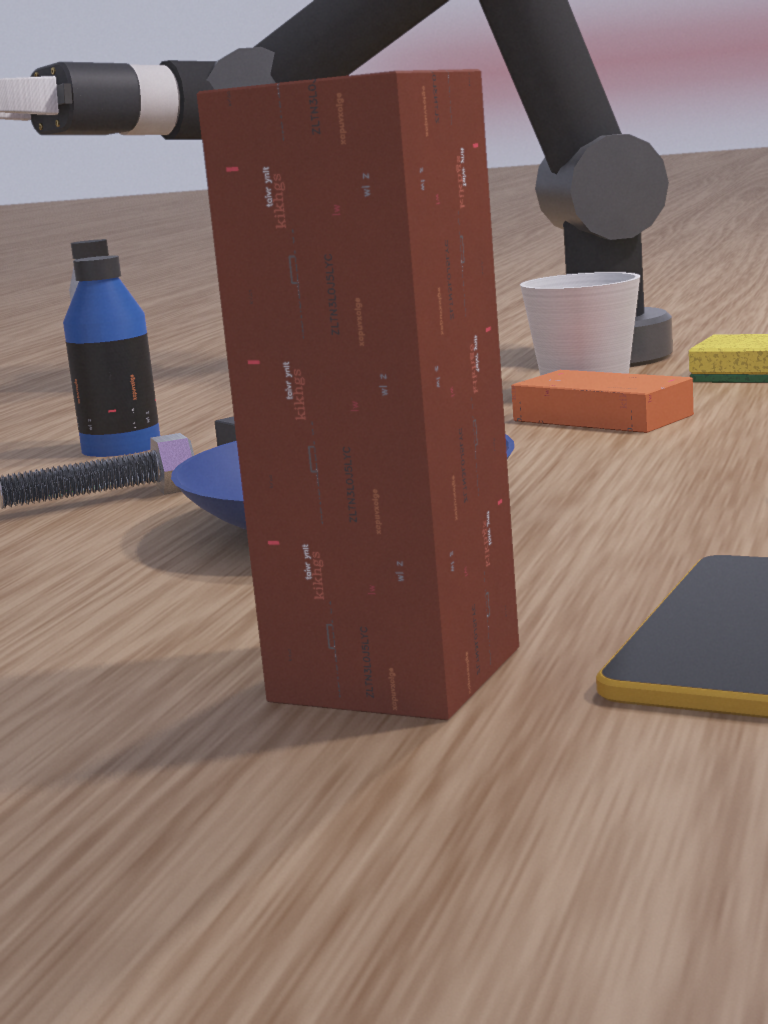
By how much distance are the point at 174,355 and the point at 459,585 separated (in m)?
0.94

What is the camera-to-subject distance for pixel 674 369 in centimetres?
110.4

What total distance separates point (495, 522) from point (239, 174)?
154 millimetres

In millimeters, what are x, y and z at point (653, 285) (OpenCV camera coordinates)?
(295, -248, 1604)

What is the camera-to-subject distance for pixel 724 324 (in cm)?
129.4

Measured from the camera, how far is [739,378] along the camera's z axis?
1029 millimetres

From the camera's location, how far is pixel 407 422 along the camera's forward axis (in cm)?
47.6

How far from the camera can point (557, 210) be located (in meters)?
1.14

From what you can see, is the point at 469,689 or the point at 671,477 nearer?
the point at 469,689

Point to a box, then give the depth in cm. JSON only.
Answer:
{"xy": [366, 384], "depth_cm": 47.8}

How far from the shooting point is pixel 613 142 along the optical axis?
1.09 meters

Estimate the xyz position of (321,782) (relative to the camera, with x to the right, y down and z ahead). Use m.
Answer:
(-0.020, 0.085, 0.463)

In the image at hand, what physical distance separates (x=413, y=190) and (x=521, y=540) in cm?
27.4

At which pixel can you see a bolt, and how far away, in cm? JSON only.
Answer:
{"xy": [100, 474], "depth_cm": 84.2}

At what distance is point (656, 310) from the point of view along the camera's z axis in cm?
116.7

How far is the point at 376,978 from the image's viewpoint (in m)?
0.35

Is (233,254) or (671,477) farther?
(671,477)

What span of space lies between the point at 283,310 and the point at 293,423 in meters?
0.04

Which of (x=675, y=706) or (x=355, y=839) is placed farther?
(x=675, y=706)
